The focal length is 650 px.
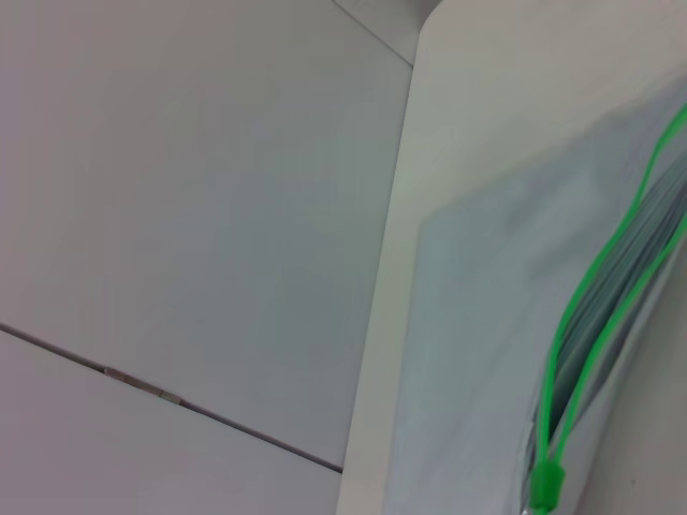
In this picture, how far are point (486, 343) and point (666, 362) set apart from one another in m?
0.108

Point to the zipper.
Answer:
(589, 310)

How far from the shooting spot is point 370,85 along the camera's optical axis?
1.963 ft

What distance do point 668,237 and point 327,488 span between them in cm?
24.8

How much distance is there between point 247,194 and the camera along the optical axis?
0.457m

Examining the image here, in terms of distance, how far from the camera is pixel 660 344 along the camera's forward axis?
272 millimetres

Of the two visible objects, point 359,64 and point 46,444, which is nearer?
point 46,444

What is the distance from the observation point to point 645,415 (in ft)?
0.860

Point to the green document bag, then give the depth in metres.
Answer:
(472, 322), 0.380 metres

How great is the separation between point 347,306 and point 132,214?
0.545 ft

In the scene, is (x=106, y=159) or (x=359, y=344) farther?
(x=359, y=344)

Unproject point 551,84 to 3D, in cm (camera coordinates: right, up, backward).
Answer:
(14.1, 11.6, -43.3)

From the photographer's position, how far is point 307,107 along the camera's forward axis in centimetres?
53.1

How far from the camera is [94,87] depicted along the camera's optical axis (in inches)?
16.14

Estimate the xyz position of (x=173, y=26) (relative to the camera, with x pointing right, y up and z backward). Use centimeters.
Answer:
(-11.6, 16.8, -47.1)

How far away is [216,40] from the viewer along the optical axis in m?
0.493

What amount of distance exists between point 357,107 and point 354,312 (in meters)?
0.197

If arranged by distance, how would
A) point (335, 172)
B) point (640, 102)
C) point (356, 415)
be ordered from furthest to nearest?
point (335, 172) → point (356, 415) → point (640, 102)

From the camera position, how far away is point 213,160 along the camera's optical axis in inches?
17.65
